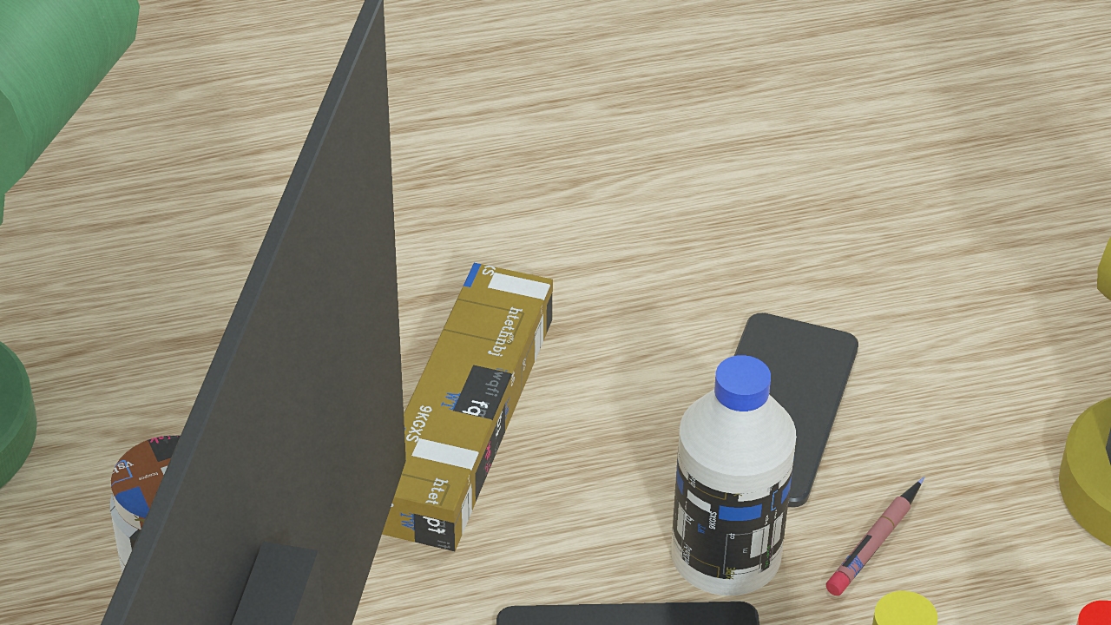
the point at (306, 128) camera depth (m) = 1.7
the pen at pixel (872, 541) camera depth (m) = 1.4
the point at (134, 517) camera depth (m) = 1.2
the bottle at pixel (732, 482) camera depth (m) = 1.3
